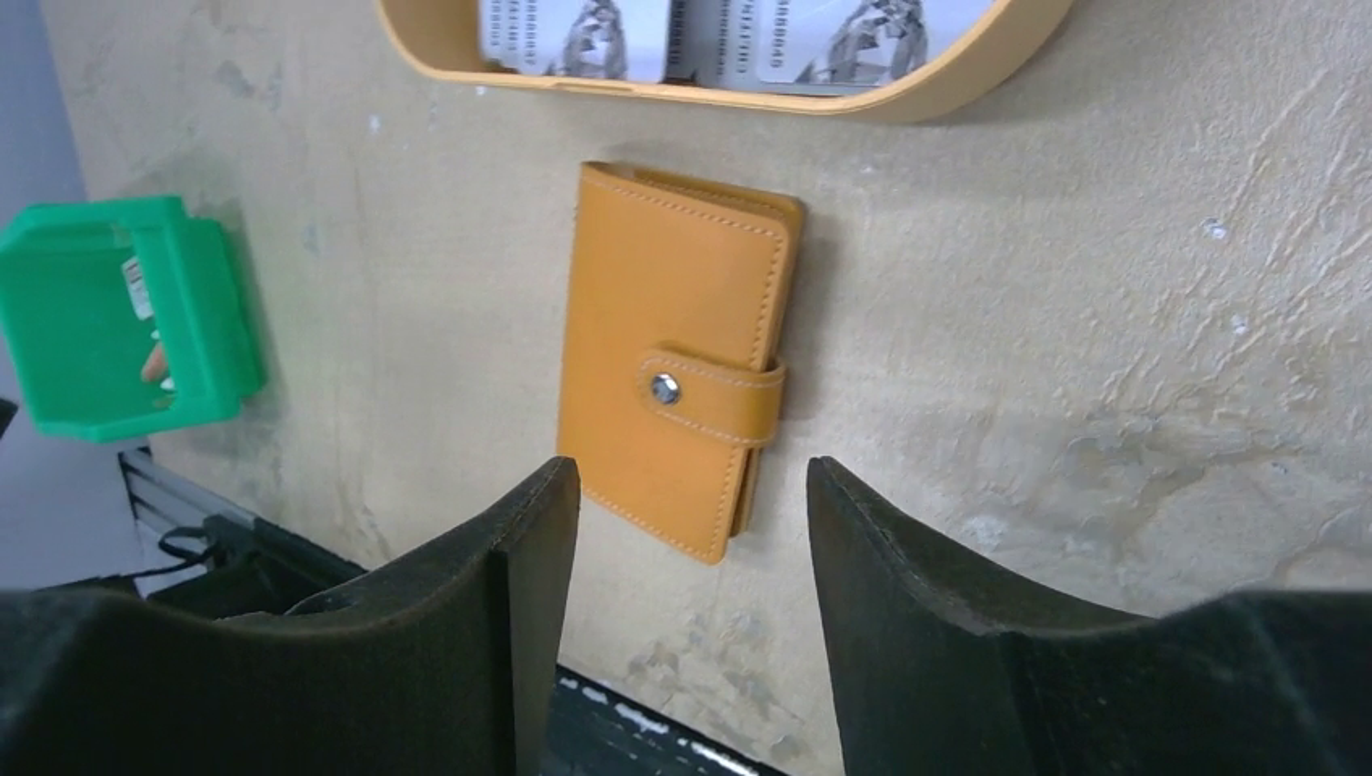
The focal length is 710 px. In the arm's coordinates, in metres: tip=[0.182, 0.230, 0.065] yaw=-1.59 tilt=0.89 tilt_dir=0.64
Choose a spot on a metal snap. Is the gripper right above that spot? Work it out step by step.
Metal snap: at (664, 383)
Where the gripper would land: (822, 414)
Error right in the image ≈ -0.037 m
Error up in the image ≈ 0.008 m
Image right, in the arm's axes = (cos(yaw), sin(yaw)) = (cos(-1.59), sin(-1.59)) = (-0.019, -1.000)
Image up, in the arm's axes = (-sin(yaw), cos(yaw)) = (1.000, -0.019)
Move = error right · image right + error up · image up = -0.037 · (-0.019, -1.000) + 0.008 · (1.000, -0.019) = (0.009, 0.037) m
Goal = tip + move = (0.182, 0.230) + (0.009, 0.037) = (0.191, 0.267) m
Distance to move = √(0.009² + 0.037²) = 0.038 m
Lined up (within 0.02 m)? 0.038 ≥ 0.02, so no
